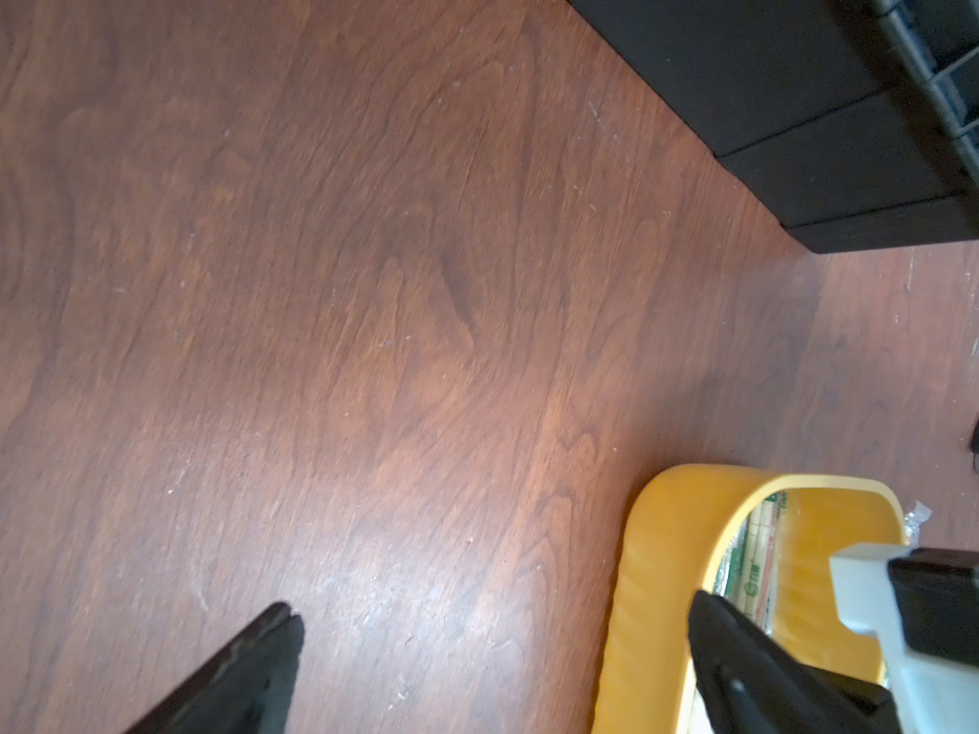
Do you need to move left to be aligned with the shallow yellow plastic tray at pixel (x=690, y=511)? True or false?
False.
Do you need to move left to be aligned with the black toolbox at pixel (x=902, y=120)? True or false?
False.
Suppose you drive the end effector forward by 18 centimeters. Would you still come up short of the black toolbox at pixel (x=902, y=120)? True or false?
False.
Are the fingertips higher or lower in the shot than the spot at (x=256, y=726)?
Higher.
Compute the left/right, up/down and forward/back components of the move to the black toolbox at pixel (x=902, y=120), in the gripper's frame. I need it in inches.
right 6.3; up 3.9; forward 4.9
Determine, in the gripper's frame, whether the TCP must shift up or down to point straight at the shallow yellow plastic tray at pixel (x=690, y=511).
down
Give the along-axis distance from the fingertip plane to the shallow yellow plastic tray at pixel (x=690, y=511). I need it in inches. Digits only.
3.3
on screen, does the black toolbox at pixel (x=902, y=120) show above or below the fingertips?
Above.
